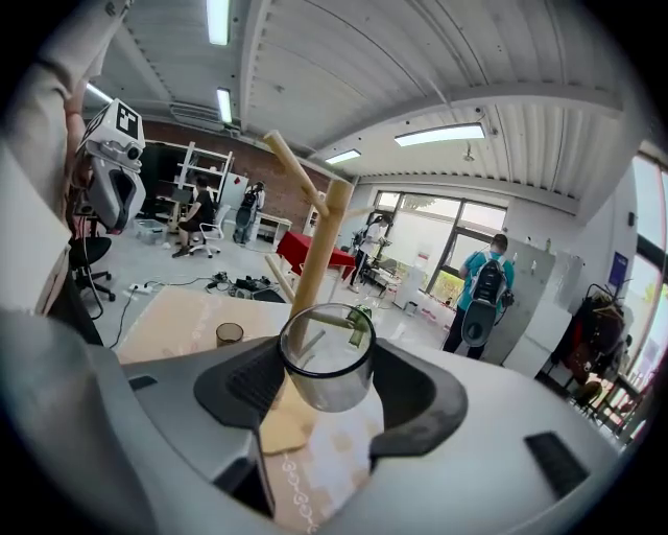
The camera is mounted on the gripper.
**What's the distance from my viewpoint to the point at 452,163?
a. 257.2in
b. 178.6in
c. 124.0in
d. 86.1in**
d. 86.1in

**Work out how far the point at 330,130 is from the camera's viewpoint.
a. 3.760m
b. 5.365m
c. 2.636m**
c. 2.636m

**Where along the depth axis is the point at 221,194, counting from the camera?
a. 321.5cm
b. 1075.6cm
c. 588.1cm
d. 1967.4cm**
a. 321.5cm

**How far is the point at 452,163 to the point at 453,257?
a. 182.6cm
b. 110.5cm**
a. 182.6cm

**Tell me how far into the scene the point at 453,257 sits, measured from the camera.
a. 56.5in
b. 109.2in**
b. 109.2in

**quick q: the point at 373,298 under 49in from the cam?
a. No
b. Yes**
a. No

